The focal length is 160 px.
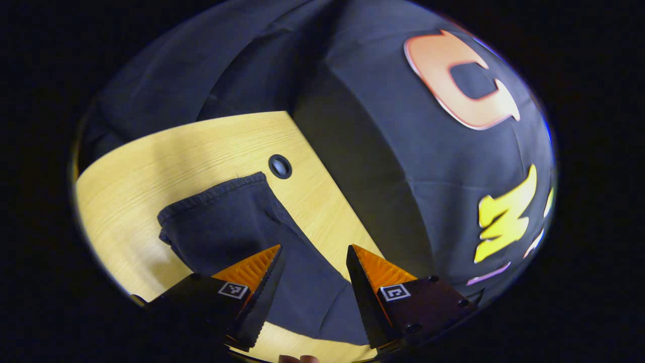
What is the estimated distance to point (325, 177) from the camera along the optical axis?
40.3 centimetres

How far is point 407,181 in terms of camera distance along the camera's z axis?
12.07 inches

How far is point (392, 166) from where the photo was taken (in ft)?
1.01

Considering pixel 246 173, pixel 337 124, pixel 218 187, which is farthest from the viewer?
pixel 337 124

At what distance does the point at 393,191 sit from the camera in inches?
13.16

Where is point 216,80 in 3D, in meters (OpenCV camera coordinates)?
(-0.302, -0.338, 0.292)

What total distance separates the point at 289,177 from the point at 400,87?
297mm

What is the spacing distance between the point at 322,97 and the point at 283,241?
1.073ft

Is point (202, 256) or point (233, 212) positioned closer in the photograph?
point (202, 256)

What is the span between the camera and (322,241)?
29.5cm

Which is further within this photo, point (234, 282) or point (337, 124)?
point (337, 124)

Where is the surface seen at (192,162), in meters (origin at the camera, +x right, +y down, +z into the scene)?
(-0.176, -0.033, 0.165)

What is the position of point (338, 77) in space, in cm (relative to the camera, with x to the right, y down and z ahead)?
(3.5, -24.1, 25.5)

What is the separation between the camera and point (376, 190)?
14.15 inches

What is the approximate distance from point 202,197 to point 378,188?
1.114 ft

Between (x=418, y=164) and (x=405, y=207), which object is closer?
(x=418, y=164)

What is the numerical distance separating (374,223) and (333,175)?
0.19m

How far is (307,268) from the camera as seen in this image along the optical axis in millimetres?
229

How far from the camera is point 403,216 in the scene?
35.4 centimetres

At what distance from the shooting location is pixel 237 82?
33.4 cm

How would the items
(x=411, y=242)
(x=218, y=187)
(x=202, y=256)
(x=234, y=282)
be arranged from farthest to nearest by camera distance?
1. (x=411, y=242)
2. (x=218, y=187)
3. (x=202, y=256)
4. (x=234, y=282)

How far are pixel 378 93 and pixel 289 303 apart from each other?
430mm

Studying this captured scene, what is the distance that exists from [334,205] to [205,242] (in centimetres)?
29.6
